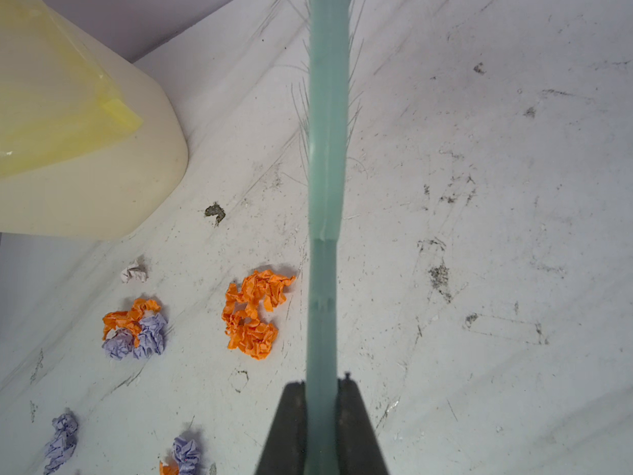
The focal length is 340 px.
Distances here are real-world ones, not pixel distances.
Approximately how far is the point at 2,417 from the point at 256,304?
0.498 metres

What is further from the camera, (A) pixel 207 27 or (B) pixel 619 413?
(A) pixel 207 27

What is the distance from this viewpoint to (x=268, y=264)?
1.173ft

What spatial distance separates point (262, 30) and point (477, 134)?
28.6cm

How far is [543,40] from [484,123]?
75 millimetres

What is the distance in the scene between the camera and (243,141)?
39.6cm

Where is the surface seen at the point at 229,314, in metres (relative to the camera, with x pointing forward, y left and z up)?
(0.355, 0.088, -0.070)

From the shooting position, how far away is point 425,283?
0.284 m

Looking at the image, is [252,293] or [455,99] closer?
[455,99]

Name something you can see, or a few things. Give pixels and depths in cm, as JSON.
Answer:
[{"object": "mint-green bristle brush", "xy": [327, 118], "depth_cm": 9.1}]

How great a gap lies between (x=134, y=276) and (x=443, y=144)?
15.19 inches

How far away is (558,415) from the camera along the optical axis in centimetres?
23.6

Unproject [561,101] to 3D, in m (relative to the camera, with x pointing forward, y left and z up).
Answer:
(0.253, -0.187, 0.098)

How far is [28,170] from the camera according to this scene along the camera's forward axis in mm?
299

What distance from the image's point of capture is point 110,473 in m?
0.420

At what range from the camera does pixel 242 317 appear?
1.141 feet

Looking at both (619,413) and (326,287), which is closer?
(326,287)

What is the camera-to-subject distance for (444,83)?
0.970 ft
